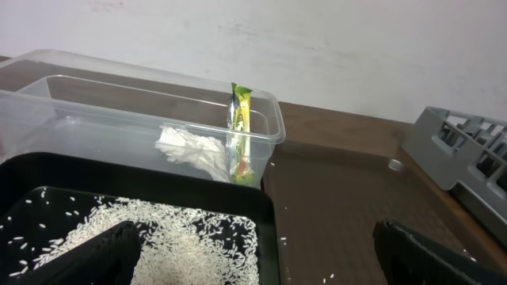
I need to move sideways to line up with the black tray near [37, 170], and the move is 22.7 centimetres left.
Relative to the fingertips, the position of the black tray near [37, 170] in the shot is higher.
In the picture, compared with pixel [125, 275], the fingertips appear higher.
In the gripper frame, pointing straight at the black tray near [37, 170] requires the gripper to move down.
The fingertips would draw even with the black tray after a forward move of 15.4 centimetres.
